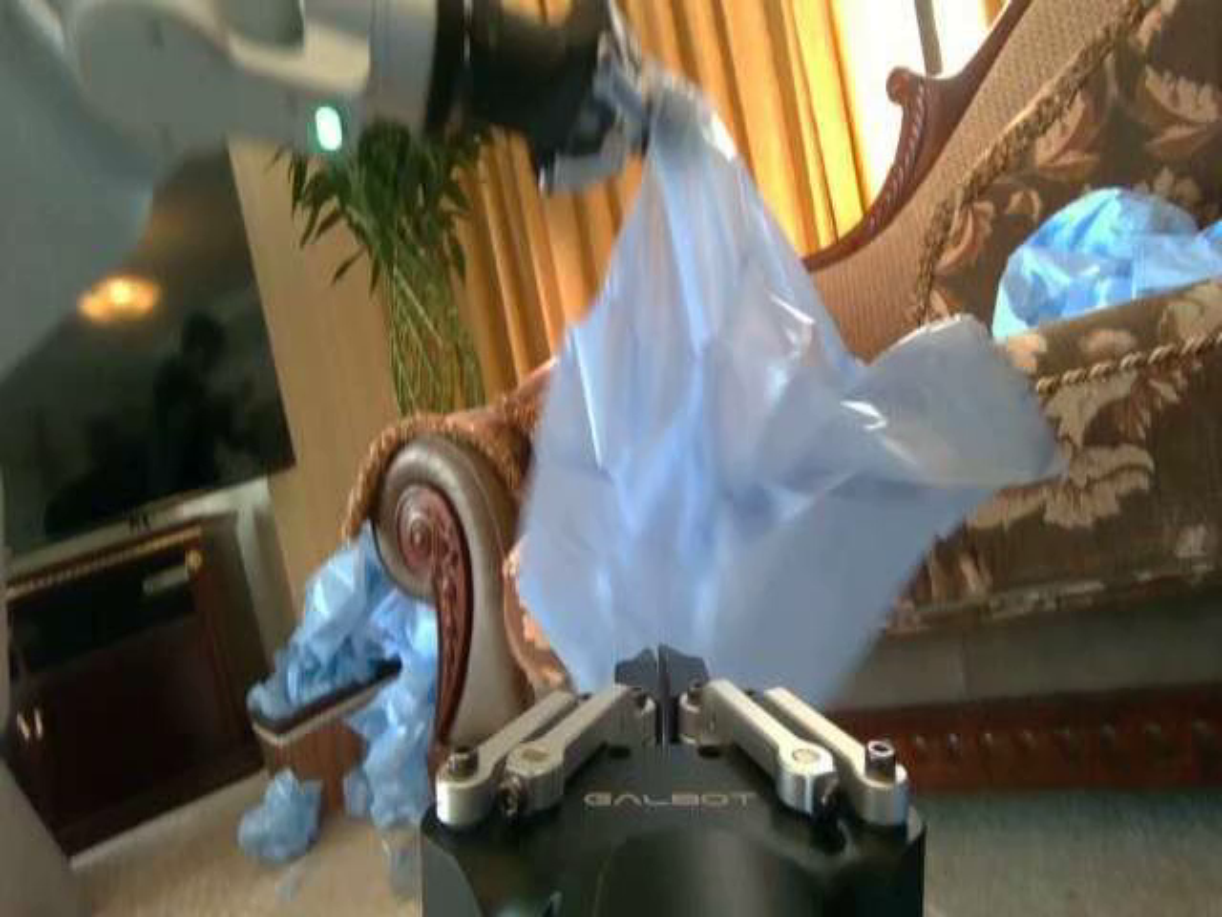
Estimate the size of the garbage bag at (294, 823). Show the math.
True span ≈ 13.5 cm
Edges: (256, 807), (316, 832)
Apparent span = sqrt((316 - 256)^2 + (832 - 807)^2) = 65 px
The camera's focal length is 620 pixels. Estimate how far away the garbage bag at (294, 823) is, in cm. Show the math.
Depth = focal length * true span / apparent span = 620 * 13.5 / 65 = 128.8 cm
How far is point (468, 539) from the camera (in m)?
1.085
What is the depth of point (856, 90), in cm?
203.8
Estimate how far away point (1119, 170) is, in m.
1.084
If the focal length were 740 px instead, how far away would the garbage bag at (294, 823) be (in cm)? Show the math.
Depth = focal length * true span / apparent span = 740 * 13.5 / 65 = 153.7 cm
